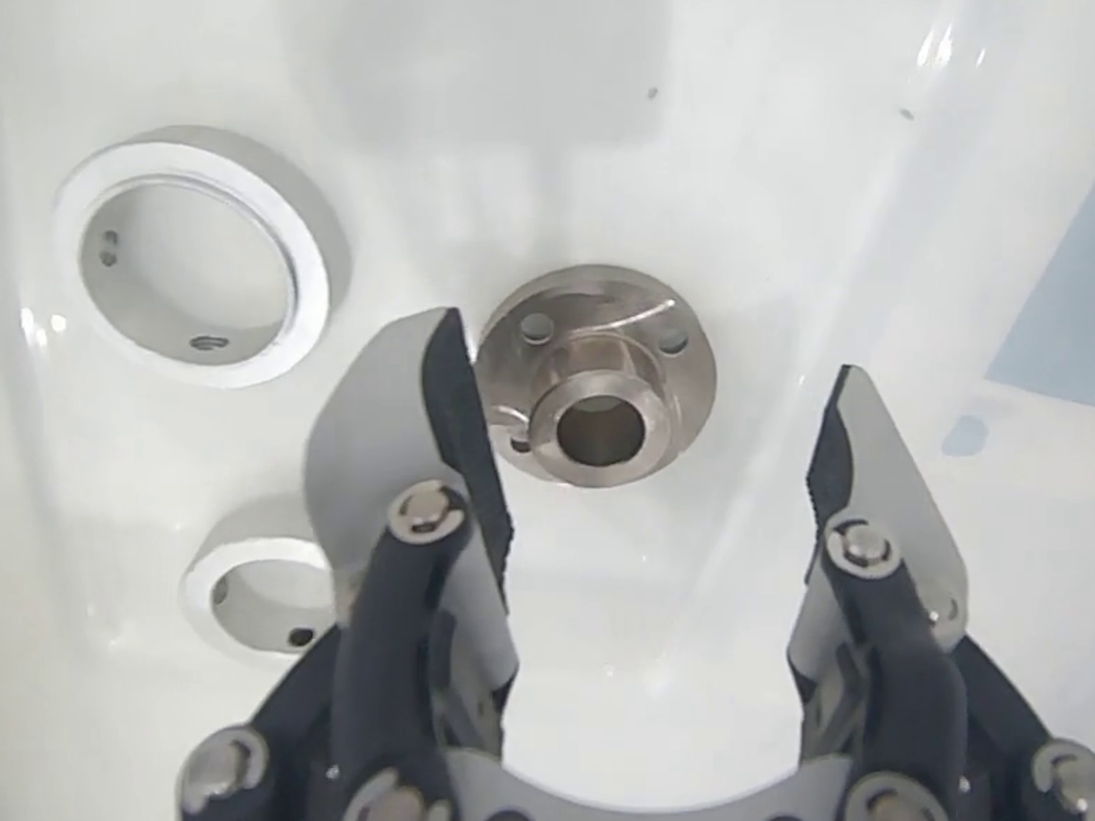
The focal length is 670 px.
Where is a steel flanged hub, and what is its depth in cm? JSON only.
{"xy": [595, 391], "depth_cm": 13.9}
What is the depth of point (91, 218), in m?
0.119
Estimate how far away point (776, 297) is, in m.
0.156
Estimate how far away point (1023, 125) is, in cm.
14.1
